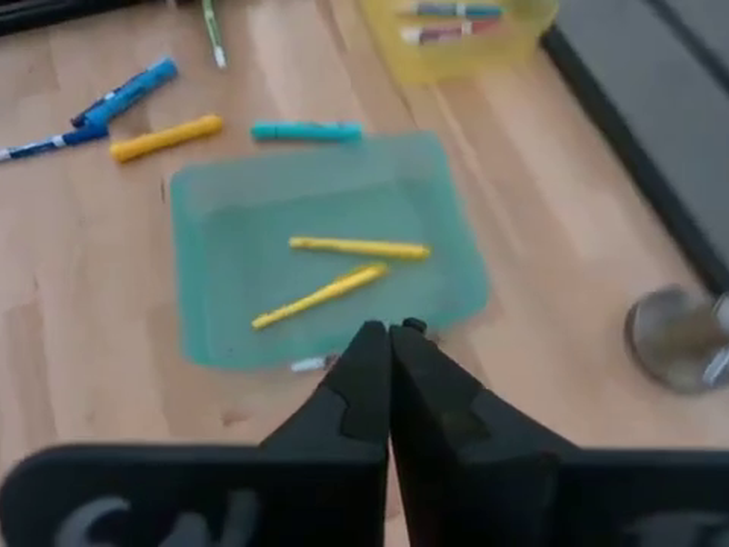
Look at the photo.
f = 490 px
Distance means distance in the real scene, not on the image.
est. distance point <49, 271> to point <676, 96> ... 187 cm.
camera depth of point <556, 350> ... 46 cm.
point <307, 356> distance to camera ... 45 cm.
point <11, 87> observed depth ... 55 cm.
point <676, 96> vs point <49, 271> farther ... Point <676, 96>.
